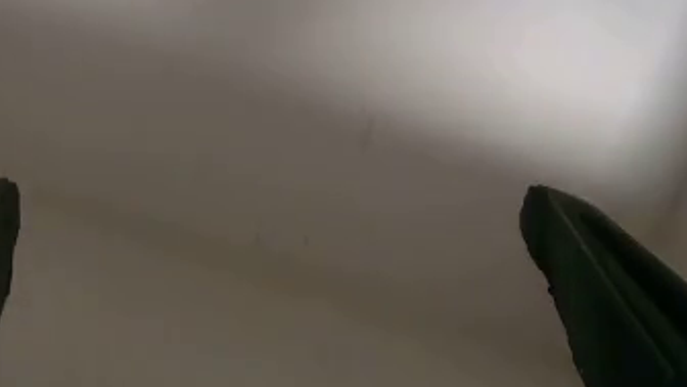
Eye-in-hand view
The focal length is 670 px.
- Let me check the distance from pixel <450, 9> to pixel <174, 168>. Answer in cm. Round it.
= 11
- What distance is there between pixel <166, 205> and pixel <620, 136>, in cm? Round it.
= 16
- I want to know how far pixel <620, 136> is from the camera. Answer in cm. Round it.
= 24
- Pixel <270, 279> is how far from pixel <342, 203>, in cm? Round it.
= 4
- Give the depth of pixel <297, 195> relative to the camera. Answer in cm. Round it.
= 24
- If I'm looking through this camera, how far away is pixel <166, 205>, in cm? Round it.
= 24
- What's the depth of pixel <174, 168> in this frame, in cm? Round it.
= 23
